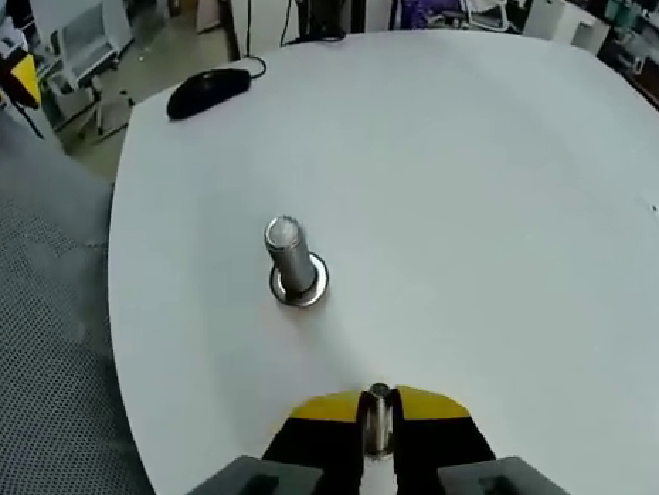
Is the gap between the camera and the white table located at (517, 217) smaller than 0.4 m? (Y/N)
Y

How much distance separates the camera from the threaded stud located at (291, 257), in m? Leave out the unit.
0.141

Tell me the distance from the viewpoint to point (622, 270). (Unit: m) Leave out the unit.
0.178

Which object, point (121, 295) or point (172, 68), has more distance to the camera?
point (172, 68)

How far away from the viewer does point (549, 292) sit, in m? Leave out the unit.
0.178

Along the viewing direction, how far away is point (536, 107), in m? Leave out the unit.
0.301

